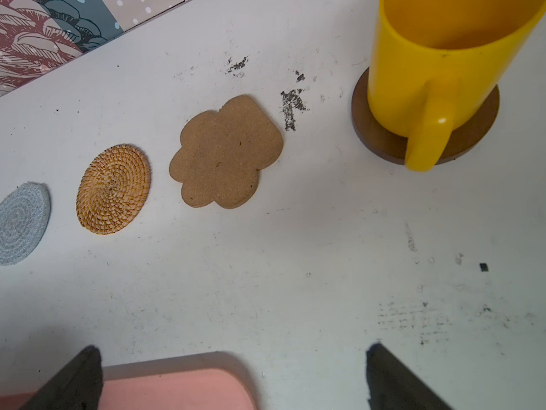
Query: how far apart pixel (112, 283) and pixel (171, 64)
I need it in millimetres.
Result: approx 268 mm
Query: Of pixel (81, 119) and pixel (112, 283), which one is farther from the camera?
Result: Pixel (81, 119) is deeper.
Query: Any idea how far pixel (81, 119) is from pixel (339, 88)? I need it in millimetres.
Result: Close to 351 mm.
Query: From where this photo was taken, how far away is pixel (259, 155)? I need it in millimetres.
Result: It's 288 mm away.
